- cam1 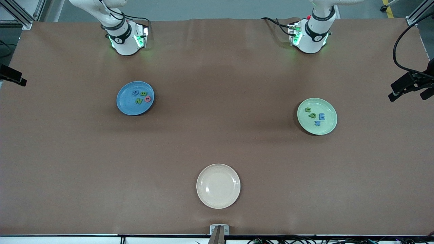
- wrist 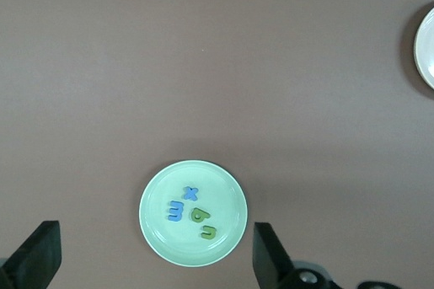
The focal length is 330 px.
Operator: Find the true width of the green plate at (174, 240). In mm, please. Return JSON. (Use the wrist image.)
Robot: {"value_mm": 201}
